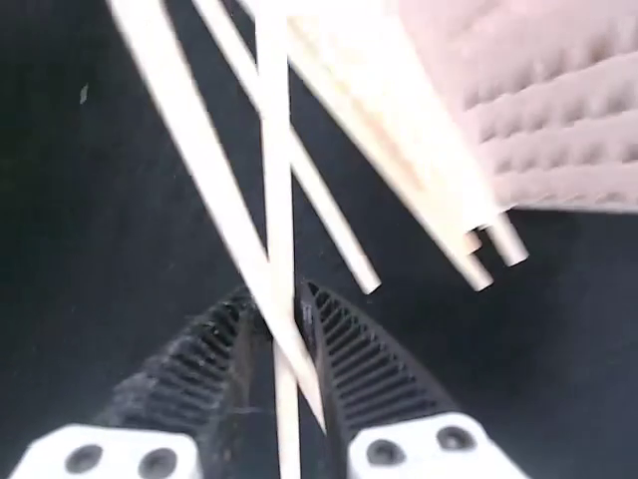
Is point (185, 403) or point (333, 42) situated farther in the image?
point (333, 42)

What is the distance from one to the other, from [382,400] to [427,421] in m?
0.01

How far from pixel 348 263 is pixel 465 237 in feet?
0.20

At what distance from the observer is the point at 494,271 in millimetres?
229

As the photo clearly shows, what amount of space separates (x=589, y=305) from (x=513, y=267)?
51 mm

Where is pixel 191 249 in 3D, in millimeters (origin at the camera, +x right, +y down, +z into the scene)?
(-53, 8, 198)

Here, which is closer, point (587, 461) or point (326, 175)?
point (326, 175)

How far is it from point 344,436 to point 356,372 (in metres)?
0.02

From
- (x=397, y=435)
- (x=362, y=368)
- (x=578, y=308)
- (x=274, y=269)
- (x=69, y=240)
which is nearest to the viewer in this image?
(x=397, y=435)

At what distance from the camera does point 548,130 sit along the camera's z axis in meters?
0.16

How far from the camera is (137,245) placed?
19.4cm

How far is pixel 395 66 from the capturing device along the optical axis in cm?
20.5

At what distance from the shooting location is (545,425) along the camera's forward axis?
24.6 centimetres

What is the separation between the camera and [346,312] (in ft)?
0.39

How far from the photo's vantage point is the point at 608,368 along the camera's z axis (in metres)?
0.25

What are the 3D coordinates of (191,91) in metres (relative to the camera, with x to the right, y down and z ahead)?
(-0.051, -0.060, 0.192)

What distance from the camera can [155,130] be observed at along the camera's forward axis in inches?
7.50
